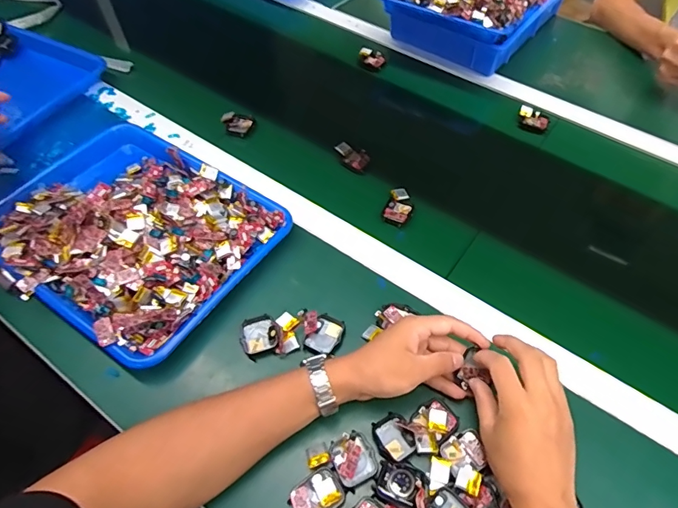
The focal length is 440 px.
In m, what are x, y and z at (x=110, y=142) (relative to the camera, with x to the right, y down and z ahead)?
(-0.319, -0.157, 0.650)

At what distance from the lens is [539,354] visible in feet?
1.26

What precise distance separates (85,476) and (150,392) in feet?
0.40

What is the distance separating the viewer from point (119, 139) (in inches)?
25.78

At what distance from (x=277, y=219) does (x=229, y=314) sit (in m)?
0.13

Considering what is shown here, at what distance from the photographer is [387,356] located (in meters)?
0.41

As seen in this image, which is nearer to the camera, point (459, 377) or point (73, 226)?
point (459, 377)

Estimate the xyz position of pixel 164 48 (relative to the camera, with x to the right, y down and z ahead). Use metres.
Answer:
(-0.599, -0.711, 1.584)

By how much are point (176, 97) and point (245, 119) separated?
51.3 cm

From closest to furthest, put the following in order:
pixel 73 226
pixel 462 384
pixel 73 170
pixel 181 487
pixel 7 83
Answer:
pixel 181 487 → pixel 462 384 → pixel 73 226 → pixel 73 170 → pixel 7 83

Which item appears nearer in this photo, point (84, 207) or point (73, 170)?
point (84, 207)

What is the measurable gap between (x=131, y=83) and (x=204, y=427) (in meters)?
0.85

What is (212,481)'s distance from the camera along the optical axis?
0.39 metres

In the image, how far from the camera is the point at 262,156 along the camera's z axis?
0.68 meters

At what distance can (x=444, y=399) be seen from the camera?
44.7cm

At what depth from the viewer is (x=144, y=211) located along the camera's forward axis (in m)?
0.55

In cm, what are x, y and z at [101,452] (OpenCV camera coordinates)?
(-19.3, 16.2, 37.8)

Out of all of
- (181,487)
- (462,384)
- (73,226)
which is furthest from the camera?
(73,226)

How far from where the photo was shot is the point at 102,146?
2.118ft

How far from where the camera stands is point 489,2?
0.69m

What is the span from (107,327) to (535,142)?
642 mm

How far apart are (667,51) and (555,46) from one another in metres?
0.21
